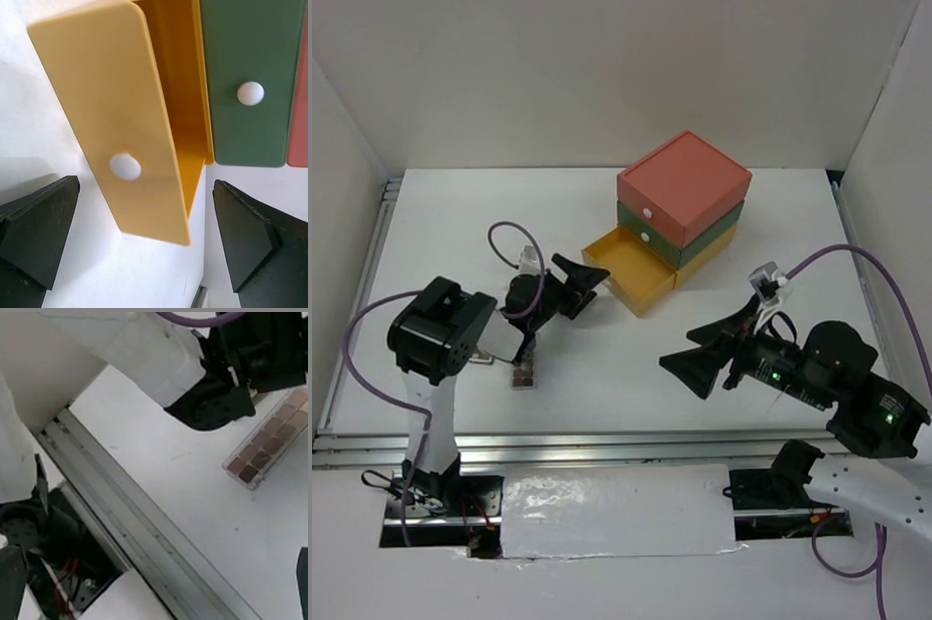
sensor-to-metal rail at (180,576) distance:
53.7 cm.
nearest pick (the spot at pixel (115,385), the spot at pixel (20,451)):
The spot at pixel (20,451).
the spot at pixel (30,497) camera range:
51.6 cm.
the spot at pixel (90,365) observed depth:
86.4 cm.
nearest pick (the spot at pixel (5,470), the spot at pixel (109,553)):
The spot at pixel (5,470).
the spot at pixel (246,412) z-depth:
45.9 cm.
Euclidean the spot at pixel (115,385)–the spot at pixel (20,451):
32.7 cm.
